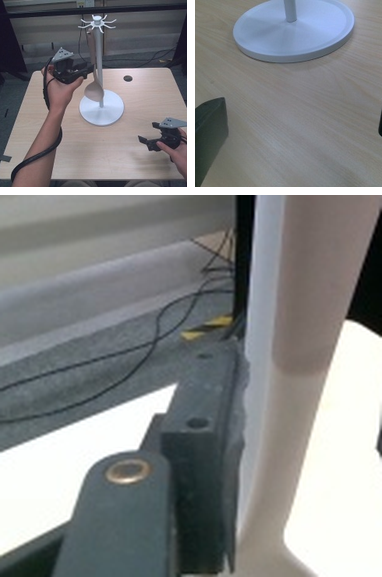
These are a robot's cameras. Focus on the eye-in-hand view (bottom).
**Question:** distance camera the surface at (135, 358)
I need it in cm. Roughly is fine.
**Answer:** around 179 centimetres

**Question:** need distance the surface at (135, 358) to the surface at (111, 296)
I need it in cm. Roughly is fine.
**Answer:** around 35 centimetres

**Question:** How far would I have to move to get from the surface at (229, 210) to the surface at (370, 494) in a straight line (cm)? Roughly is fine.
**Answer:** around 168 centimetres

